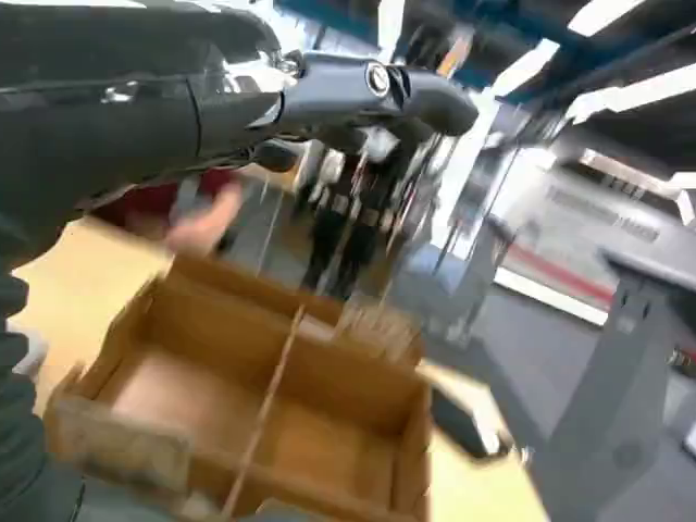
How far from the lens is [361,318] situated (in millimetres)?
315

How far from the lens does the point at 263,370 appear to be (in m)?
0.32

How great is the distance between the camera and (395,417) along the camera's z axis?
327 millimetres

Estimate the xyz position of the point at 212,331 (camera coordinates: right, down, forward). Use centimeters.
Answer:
(-9.0, 4.7, 30.8)

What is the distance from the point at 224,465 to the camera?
212 millimetres

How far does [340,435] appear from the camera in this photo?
313 millimetres

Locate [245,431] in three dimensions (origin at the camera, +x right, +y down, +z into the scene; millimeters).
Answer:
(-61, 100, 274)

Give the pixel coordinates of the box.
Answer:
(252, 425)

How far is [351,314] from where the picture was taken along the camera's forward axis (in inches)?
12.41

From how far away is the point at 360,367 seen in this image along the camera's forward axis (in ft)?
1.03

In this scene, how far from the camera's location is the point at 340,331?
316mm
